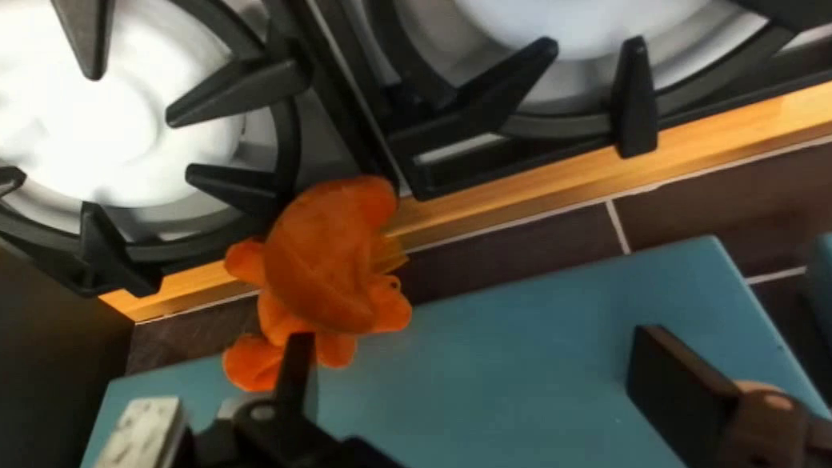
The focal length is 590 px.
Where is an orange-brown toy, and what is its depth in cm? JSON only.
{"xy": [325, 258], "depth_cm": 16.5}
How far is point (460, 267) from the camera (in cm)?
23.8
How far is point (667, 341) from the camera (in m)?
0.147
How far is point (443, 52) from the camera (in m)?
0.149
